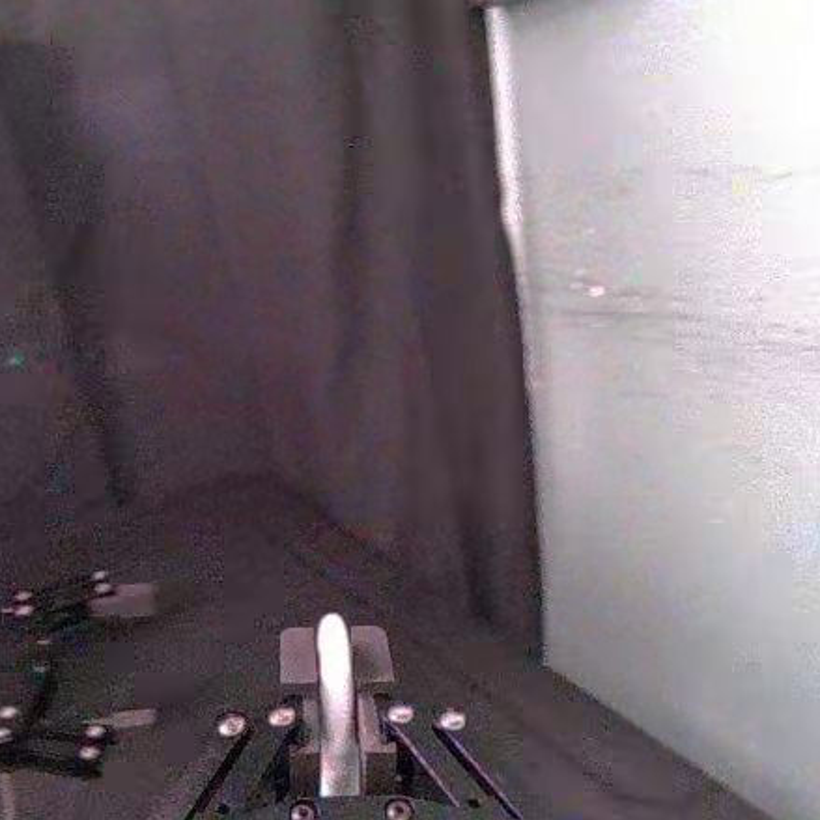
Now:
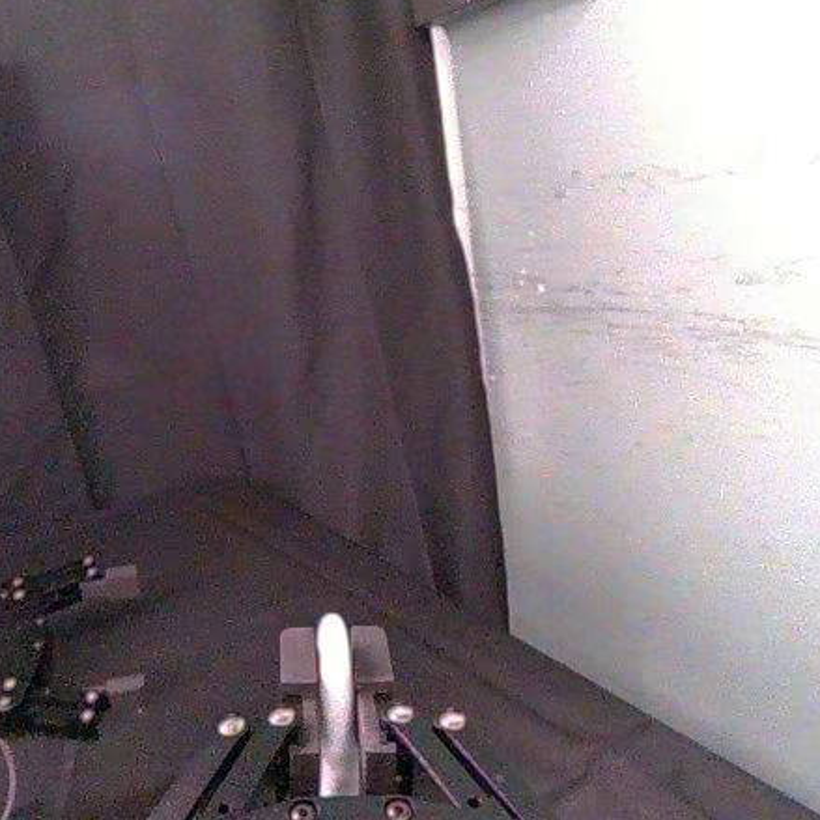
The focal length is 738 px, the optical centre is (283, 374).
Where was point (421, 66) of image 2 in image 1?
[475, 50]
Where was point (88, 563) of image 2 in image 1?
[100, 577]
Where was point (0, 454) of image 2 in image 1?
[23, 445]
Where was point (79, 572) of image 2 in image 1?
[89, 587]
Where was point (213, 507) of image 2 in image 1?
[239, 508]
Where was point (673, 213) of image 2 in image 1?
[749, 215]
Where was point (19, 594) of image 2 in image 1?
[24, 610]
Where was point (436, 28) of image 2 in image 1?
[493, 9]
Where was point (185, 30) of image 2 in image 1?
[227, 8]
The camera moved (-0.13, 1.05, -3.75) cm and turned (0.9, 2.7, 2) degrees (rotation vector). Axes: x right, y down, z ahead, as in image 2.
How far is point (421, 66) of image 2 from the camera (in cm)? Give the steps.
Same point in image 1: (475, 50)
Lens distortion: small
Without the rotation = (475, 50) rotated by (-0.9, -2.7, -2) degrees = (426, 61)
Disparity in x = 426 - 421 = 5 px, too small to triangulate
Depth by eye: about 80.4 cm
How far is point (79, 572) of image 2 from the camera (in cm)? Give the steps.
Same point in image 1: (89, 587)
Lens distortion: small
Without the rotation = (89, 587) rotated by (-0.9, -2.7, -2) degrees = (58, 610)
Disparity in y = 610 - 572 = 38 px
Pixels from centre = 610 - 374 = 236 px
Depth = (focal length * move down - pixels from centre * move ahead) / disparity = (738 * 1.05 - 236 * (-3.75)) / 38 = (774.9 - (-885)) / 38 = 1659.9 / 38 = 43.7 cm
